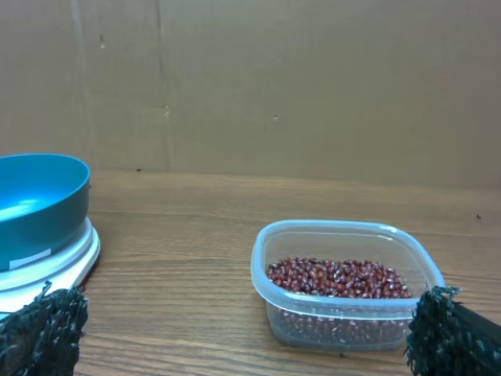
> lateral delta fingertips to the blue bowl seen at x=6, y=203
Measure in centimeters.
29.7 left
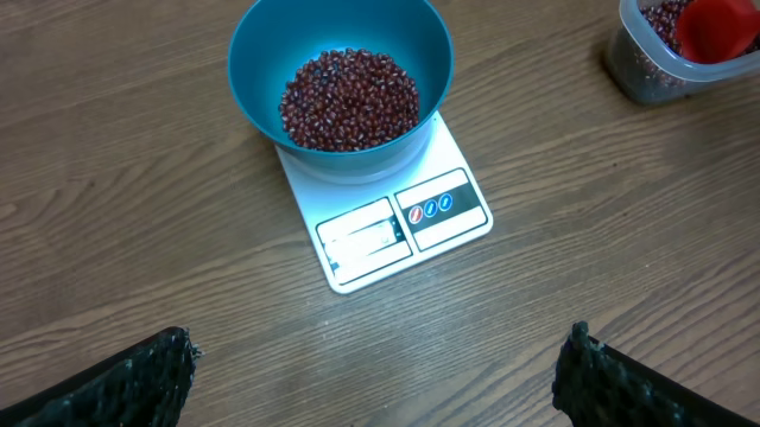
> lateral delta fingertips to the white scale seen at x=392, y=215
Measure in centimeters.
1.0 right
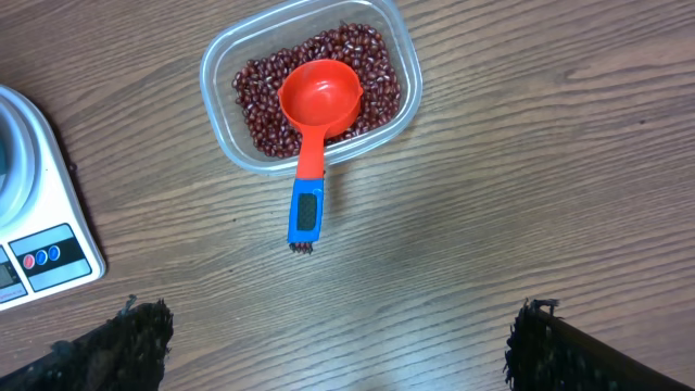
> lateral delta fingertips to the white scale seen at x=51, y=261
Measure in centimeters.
28.9 left
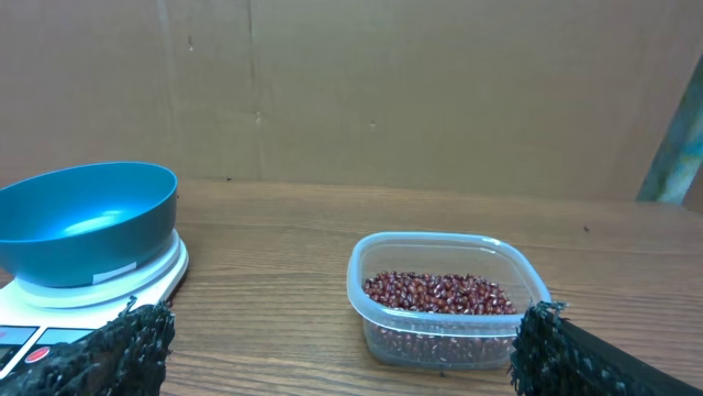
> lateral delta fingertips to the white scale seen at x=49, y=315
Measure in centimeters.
26.0 left
